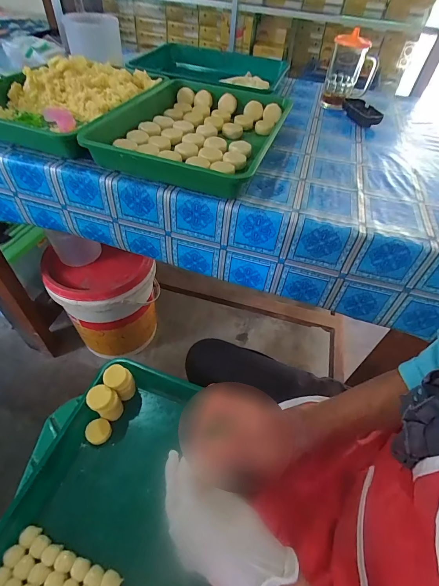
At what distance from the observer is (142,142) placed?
1.702ft

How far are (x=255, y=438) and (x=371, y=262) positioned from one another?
290mm

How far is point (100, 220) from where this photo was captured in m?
0.525

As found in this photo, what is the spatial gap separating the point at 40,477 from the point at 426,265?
630 mm

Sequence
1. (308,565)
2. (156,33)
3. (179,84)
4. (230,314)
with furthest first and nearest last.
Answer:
(156,33)
(230,314)
(179,84)
(308,565)

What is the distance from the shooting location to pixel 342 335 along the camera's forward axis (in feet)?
3.448

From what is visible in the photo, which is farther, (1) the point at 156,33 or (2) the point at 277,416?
(1) the point at 156,33

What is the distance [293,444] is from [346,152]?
0.520 metres

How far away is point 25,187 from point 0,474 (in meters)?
0.758

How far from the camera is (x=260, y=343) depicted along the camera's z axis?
118.2 centimetres

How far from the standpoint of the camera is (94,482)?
1.494 feet

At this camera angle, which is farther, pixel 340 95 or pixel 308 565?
pixel 340 95

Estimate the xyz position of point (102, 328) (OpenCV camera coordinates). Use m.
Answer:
(-0.355, 0.109, 0.928)

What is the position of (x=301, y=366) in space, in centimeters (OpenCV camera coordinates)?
(30.1, 26.9, 112.8)

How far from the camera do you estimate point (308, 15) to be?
3.744ft

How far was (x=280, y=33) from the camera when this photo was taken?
1.325m

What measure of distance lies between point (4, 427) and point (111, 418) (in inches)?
25.62

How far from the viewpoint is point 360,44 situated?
25.14 inches

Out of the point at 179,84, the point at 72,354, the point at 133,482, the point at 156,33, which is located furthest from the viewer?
the point at 156,33

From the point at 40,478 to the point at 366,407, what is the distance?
0.468 metres

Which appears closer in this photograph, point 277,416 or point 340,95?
point 277,416

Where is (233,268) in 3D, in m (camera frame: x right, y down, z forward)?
(0.024, -0.042, 0.517)

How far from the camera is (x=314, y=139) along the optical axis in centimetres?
60.7
